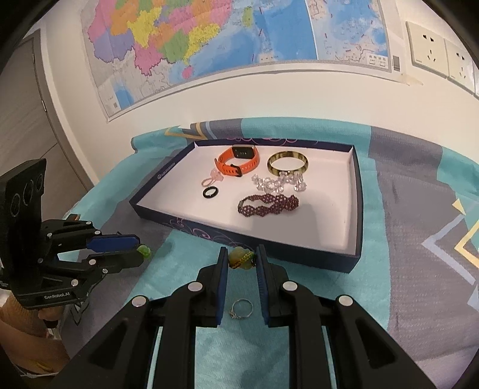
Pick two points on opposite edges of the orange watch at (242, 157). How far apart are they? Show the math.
Real span ~ 6.8 cm
Edge pixels: (219, 170), (257, 150)
Apparent span = sqrt((257 - 219)**2 + (170 - 150)**2) = 43 px
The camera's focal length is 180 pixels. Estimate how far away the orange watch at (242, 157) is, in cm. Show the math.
Distance from the camera = focal length * real span / apparent span = 180 * 6.8 / 43 = 28.5 cm
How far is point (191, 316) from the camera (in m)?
0.064
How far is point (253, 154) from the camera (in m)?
0.290
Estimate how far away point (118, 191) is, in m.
0.346
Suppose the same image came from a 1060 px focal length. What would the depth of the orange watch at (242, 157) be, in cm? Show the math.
Distance from the camera = focal length * real span / apparent span = 1060 * 6.8 / 43 = 167.6 cm
